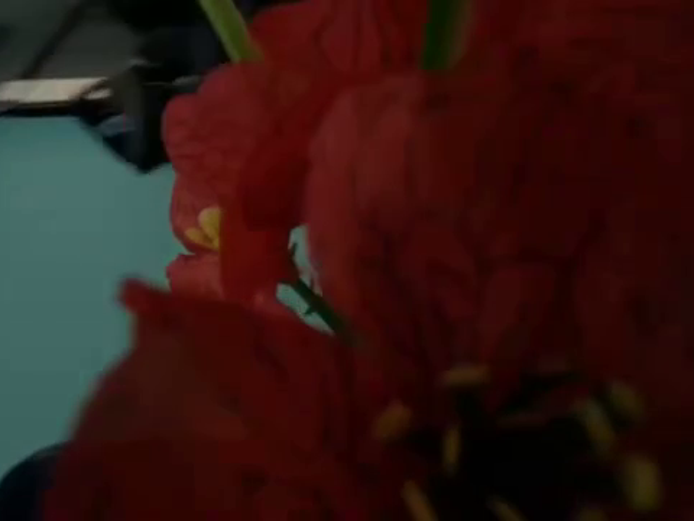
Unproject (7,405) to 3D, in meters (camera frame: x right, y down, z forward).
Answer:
(-0.311, 0.133, 0.417)

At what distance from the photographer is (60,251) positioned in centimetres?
54.9

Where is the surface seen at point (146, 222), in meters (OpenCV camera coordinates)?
(-0.253, -0.048, 0.585)

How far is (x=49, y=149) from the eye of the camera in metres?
0.68

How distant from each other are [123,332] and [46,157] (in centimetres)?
36.4

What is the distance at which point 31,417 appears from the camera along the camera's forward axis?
410mm

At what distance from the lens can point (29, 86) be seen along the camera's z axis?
82.0 centimetres

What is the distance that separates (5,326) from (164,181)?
10.37 inches

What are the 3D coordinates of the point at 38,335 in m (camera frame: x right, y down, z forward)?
(-0.317, 0.076, 0.468)

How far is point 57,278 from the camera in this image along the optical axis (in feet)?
1.70

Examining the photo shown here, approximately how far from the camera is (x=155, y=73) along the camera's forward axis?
296 millimetres

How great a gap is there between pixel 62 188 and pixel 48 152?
9.9cm

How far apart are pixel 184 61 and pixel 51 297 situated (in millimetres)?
350

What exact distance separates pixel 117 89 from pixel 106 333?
274mm

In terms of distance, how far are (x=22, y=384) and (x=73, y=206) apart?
10.13 inches

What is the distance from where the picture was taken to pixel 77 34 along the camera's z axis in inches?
115.88

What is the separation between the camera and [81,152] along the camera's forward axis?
67.8 cm

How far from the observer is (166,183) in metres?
0.64
